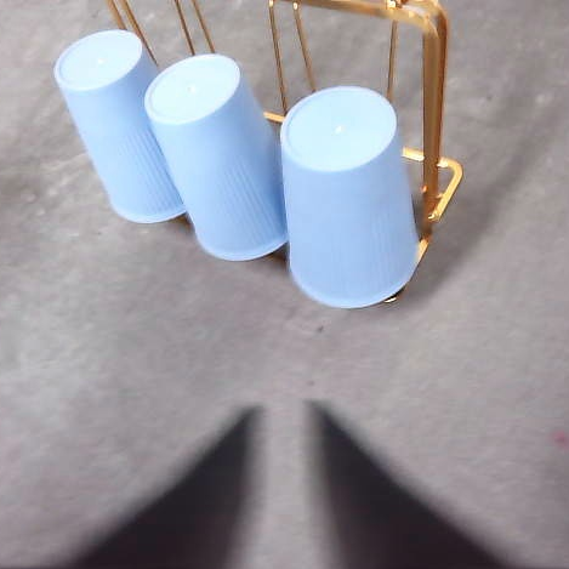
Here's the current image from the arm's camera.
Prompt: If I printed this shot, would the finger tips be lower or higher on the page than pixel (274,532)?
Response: Higher

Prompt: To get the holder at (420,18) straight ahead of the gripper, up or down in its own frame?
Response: Up

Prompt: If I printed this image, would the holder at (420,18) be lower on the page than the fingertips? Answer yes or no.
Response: No

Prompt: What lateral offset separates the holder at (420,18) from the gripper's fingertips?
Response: 2.5 inches to the right

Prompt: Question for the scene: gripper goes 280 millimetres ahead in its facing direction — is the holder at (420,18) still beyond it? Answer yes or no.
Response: No

